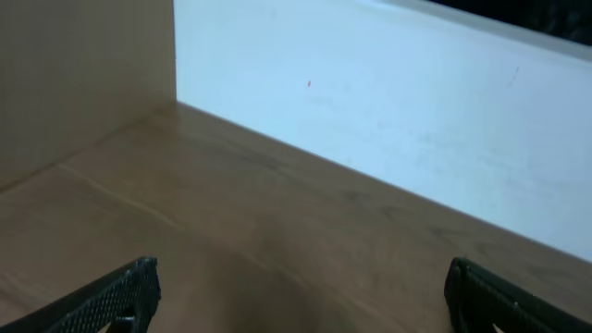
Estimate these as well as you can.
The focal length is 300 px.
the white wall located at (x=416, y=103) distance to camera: 59 centimeters
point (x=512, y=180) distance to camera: 60 centimeters
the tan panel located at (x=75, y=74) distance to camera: 54 centimeters
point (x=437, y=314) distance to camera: 47 centimeters
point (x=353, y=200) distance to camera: 65 centimeters
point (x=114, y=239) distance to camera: 46 centimeters
